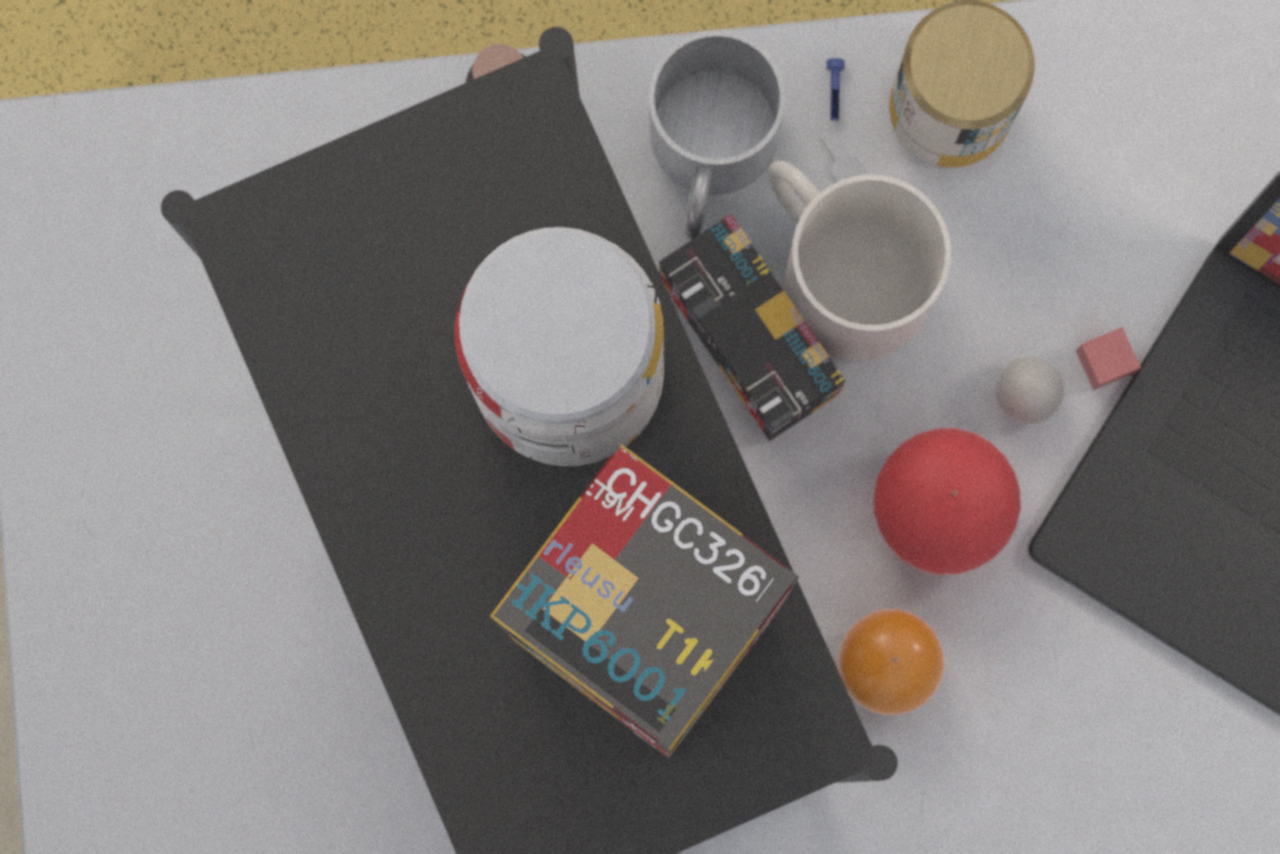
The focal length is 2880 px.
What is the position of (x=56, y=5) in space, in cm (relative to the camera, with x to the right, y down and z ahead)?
(-48.9, -35.3, 241.2)

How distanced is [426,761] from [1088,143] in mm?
747

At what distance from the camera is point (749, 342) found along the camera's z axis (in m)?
1.64

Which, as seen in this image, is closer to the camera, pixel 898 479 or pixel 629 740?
pixel 629 740

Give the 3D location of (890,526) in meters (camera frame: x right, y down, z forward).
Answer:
(0.142, 0.056, 1.632)

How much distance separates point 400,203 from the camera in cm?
115.8

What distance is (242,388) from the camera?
1703mm

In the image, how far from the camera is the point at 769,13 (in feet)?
7.89

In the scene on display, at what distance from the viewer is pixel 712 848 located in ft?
5.47

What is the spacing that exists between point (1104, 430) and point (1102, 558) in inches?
2.95

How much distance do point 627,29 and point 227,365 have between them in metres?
0.80

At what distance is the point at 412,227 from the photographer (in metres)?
1.16

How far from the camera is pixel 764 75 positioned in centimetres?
167.5

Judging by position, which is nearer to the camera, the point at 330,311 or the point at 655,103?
the point at 330,311

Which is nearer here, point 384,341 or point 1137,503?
point 384,341

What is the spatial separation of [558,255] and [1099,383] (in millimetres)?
711

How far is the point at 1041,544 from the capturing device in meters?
1.68
